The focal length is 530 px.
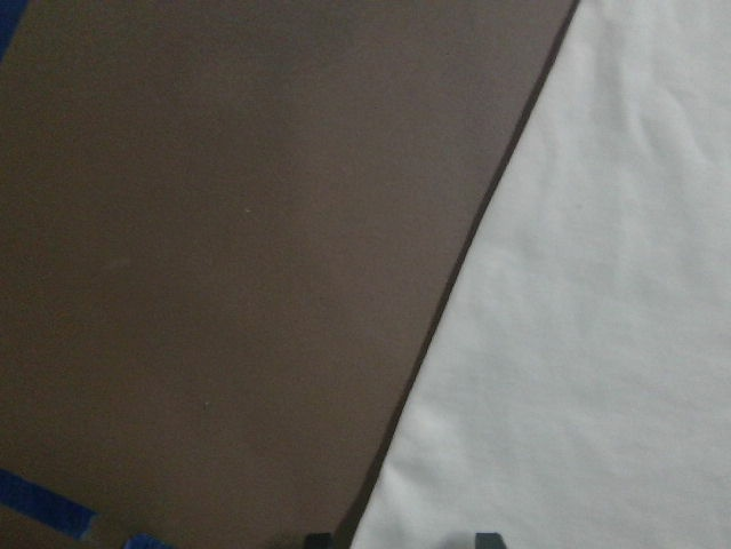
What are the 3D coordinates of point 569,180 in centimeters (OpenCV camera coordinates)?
(6.2, -3.0, 16.2)

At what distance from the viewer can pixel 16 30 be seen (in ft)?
0.557

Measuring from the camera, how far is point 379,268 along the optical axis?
6.43 inches

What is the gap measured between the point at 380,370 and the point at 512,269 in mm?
50

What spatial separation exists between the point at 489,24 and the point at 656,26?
0.169 ft

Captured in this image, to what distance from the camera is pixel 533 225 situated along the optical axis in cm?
16.2

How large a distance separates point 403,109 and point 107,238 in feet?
0.330

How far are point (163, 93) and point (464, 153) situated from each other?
0.316 feet

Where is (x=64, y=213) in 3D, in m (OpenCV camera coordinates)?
(-0.095, -0.020, 0.167)

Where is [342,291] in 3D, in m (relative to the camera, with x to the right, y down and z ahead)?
(-0.007, 0.004, 0.163)

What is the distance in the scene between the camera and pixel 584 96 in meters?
0.164

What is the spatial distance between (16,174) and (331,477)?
137 mm

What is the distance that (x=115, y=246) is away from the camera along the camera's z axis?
0.544 feet

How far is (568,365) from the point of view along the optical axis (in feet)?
0.524

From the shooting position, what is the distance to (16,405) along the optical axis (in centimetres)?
16.5

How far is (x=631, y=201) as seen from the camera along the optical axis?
0.162m

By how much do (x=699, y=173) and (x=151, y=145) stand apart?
0.556ft

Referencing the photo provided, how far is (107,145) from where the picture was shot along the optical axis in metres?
0.167
